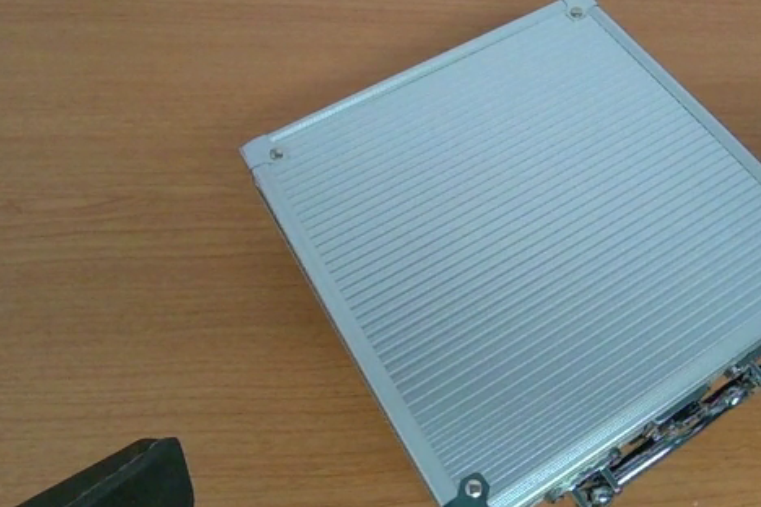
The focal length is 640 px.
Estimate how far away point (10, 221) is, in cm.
34.6
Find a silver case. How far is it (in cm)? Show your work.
Location: (537, 242)
Opposite edges: (358, 363), (738, 143)
Apparent size = sqrt((738 - 358)^2 + (363 - 143)^2) = 439 px
Actual size: about 19.9 cm
Depth = focal length * actual size / apparent size = 640 * 19.9 / 439 = 29.0 cm
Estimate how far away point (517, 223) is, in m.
0.282
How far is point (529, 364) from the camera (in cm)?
25.3
